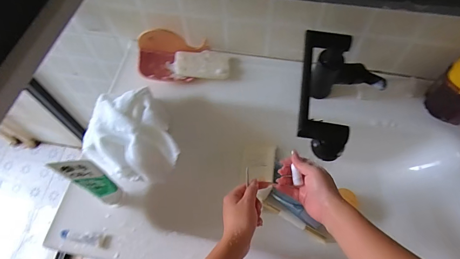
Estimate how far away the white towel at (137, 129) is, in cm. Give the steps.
Edge pixels: (82, 150), (180, 150)
Actual size ≈ 19.1 cm
Apparent size = 180 - 82 = 98 px
Focal length ≈ 310 px
Depth = focal length * actual size / apparent size = 310 * 19.1 / 98 = 60.4 cm
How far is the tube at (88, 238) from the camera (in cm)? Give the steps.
Edge pixels: (60, 231), (109, 242)
Actual size ≈ 8.7 cm
Apparent size = sqrt((109 - 60)^2 + (242 - 231)^2) = 50 px
Depth = focal length * actual size / apparent size = 310 * 8.7 / 50 = 53.9 cm
